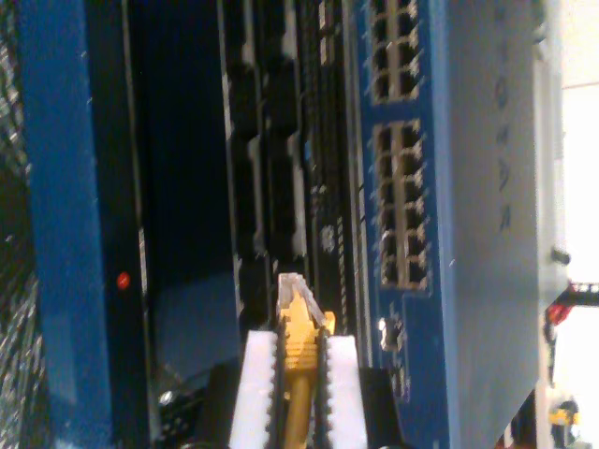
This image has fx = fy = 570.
**distance point (239, 236) and point (53, 379)
Answer in millimetres. Roughly is fine.**
178 millimetres.

**What is the distance between point (184, 409) and point (435, 404), measured point to point (millimetres)? Roughly is fine.**
224 millimetres.

**Which is closer to where the photo was taken from, point (239, 236) or point (435, 404)?**
Point (435, 404).

**how far away is point (184, 409) from the camera in this shot
Answer in millimetres. Roughly is fine.**
447 millimetres.

